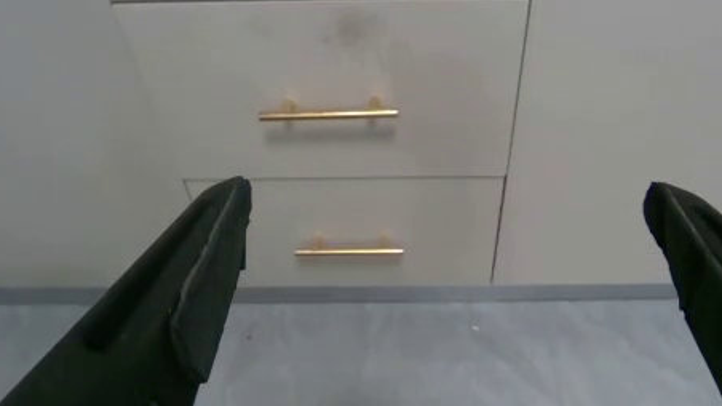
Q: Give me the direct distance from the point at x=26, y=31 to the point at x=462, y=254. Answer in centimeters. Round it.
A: 53 cm
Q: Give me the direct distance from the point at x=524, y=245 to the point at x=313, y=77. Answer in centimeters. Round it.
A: 34 cm
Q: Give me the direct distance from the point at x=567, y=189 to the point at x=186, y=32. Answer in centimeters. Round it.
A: 43 cm
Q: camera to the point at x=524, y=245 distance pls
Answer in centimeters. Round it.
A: 66 cm
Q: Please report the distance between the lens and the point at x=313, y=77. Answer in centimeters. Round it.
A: 52 cm
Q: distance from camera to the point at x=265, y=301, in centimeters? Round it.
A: 86 cm
